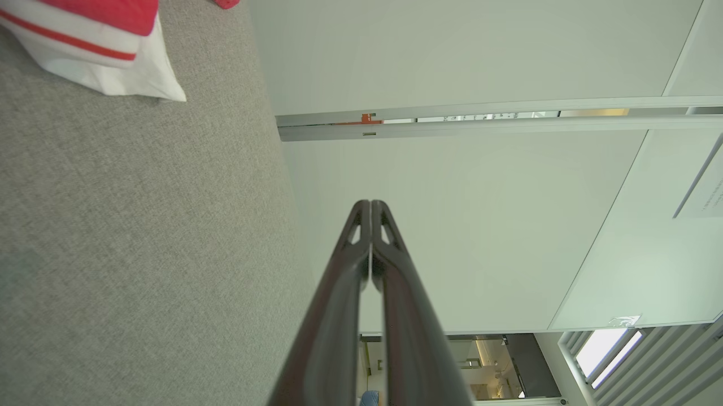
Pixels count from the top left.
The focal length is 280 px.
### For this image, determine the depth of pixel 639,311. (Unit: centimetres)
approximately 109.6 cm

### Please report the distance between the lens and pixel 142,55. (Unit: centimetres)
approximately 13.9 cm

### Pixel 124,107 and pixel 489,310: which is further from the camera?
pixel 489,310

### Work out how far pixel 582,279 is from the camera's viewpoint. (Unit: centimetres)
approximately 100.0 cm

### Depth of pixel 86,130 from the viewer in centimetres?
approximately 13.4 cm

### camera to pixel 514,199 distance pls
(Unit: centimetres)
approximately 82.6 cm

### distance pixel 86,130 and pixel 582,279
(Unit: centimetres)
approximately 134.3 cm

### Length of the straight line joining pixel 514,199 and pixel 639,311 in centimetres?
approximately 89.5 cm

